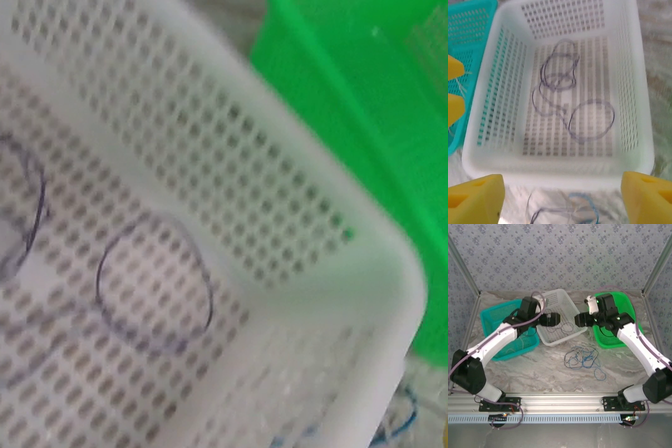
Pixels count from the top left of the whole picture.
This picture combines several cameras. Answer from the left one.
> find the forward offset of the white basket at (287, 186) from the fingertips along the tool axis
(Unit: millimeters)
Roughly 197 mm ahead of the tips.
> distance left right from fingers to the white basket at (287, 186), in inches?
About 2.0 in to the right, I think.
